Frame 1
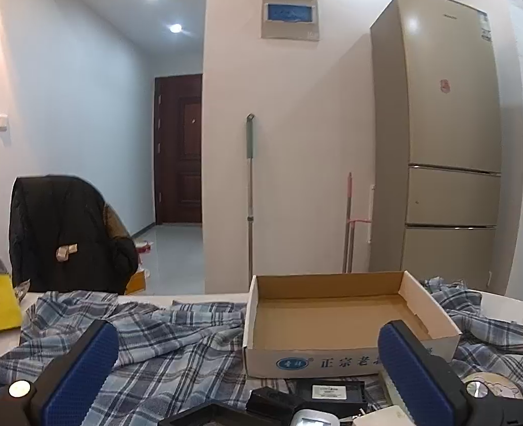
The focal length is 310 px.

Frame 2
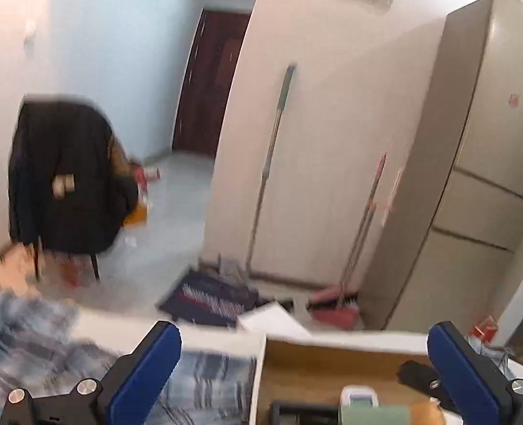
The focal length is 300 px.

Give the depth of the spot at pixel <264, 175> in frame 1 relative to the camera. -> 1.68 m
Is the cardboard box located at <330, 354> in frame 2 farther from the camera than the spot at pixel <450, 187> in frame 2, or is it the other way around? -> the spot at pixel <450, 187> in frame 2
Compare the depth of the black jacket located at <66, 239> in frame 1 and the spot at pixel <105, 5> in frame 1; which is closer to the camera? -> the black jacket located at <66, 239> in frame 1
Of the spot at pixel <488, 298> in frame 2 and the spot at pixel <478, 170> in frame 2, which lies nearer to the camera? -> the spot at pixel <478, 170> in frame 2
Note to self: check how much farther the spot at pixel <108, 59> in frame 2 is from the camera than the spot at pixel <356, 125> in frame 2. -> 0.64 m
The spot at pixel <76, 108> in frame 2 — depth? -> 1.01 m
